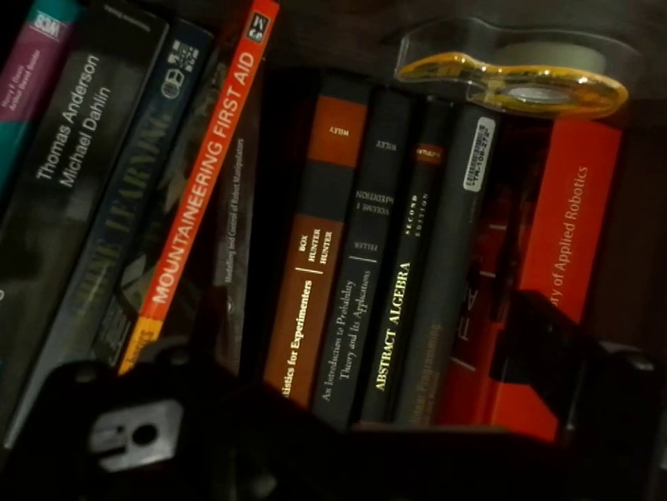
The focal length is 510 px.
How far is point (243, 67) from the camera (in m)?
0.20
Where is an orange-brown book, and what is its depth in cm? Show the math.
Pixel: (340, 113)
Edges: (291, 235), (339, 244)
Size in the image = √((339 − 291)² + (244 − 235)²) = 49 px
Real size ≈ 2.9 cm
Distance from the camera = focal length × real size ÷ size in the image = 510 × 2.9 ÷ 49 = 30.2 cm
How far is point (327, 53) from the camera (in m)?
0.26
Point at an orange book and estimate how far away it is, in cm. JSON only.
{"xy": [188, 211], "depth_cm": 20.2}
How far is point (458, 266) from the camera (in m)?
0.31
